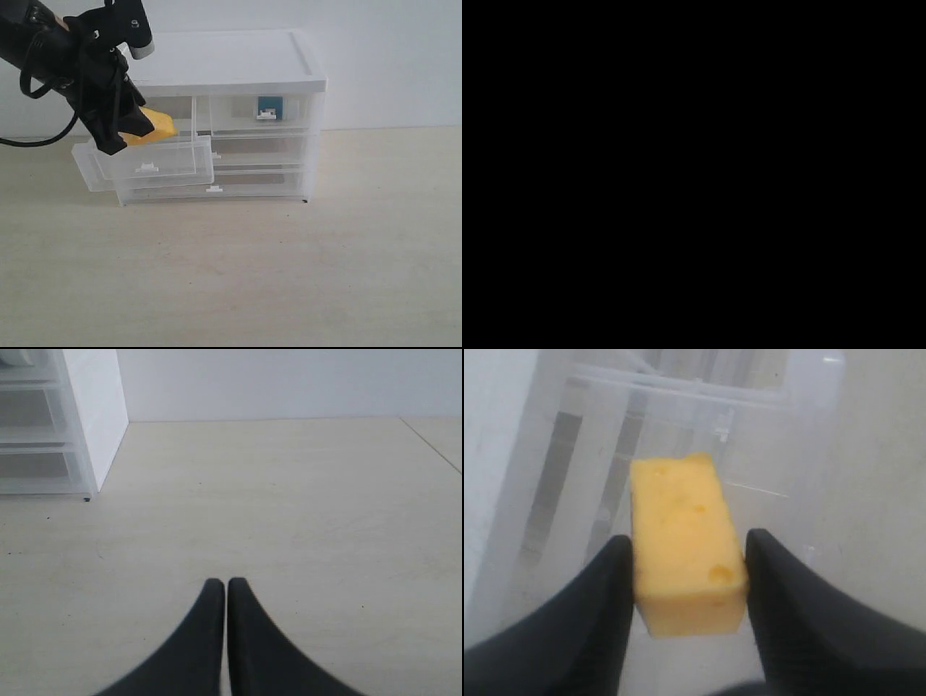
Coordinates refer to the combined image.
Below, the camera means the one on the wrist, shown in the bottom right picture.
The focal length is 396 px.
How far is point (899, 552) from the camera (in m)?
0.304
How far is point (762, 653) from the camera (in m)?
0.095
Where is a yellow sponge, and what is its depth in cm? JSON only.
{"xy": [683, 541], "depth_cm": 12.4}
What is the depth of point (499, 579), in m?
0.167
